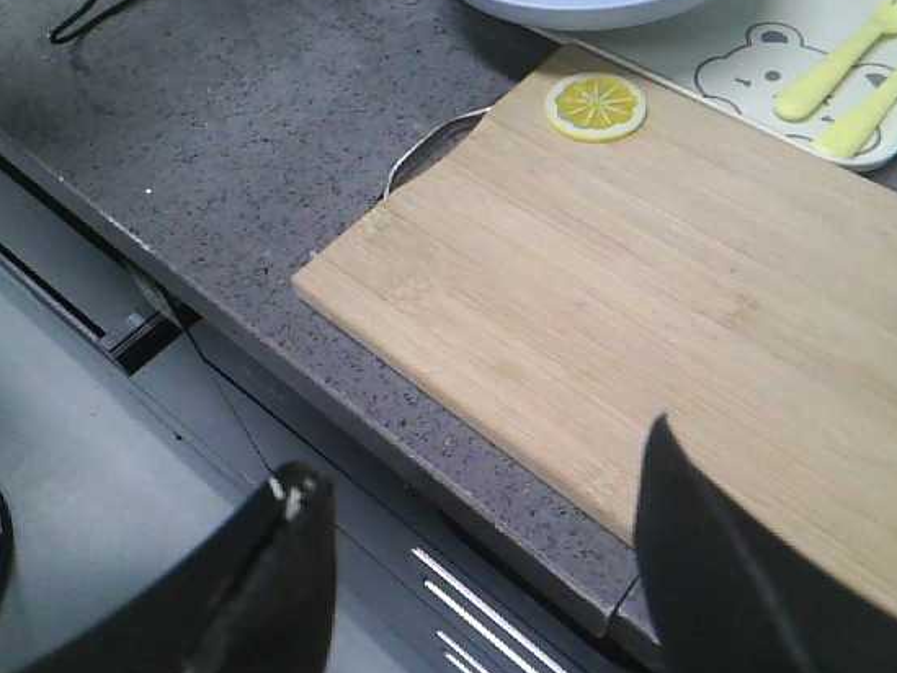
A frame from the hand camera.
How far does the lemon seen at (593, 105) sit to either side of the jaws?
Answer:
Right 2.7 in
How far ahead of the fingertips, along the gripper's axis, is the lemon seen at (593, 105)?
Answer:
14.9 in
